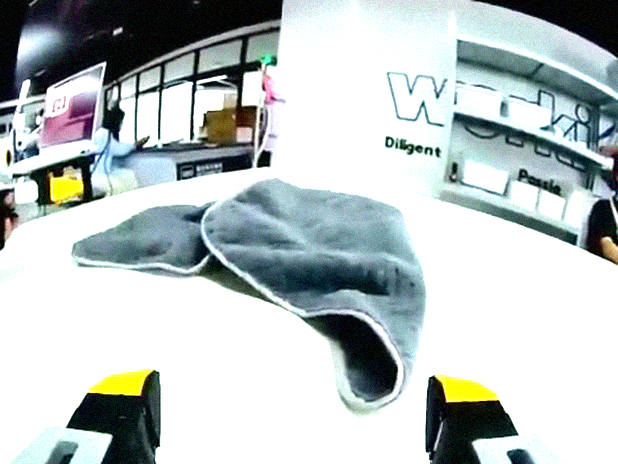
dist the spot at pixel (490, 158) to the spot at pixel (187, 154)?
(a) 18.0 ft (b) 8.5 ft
b
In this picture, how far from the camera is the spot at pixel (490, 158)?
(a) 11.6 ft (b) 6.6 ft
b
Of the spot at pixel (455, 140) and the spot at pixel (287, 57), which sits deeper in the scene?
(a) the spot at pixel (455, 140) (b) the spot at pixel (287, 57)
b
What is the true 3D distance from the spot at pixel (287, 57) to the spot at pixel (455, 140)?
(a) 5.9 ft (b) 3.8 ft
a
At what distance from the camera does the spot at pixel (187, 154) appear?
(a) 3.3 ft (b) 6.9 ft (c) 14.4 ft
b
